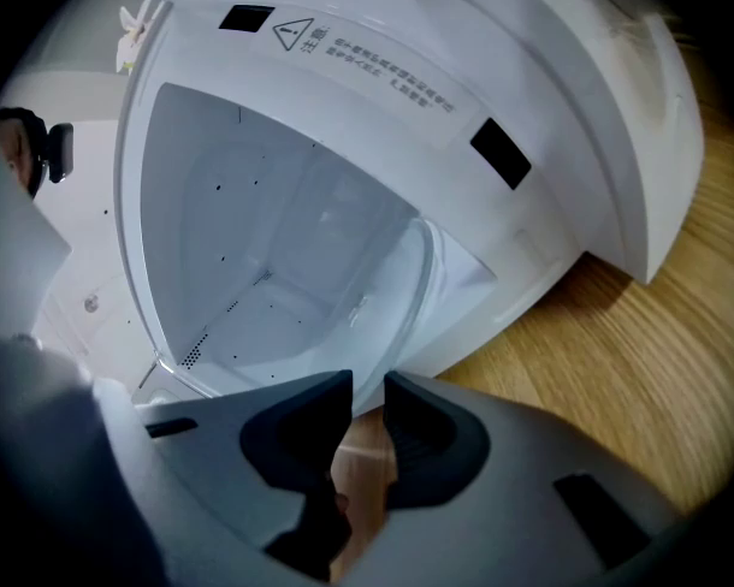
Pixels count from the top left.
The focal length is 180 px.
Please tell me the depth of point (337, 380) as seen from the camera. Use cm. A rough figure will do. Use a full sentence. Point (337, 380) is at a depth of 9 centimeters.
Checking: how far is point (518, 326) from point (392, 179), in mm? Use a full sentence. Taking depth into account, point (518, 326) and point (392, 179) are 106 millimeters apart.
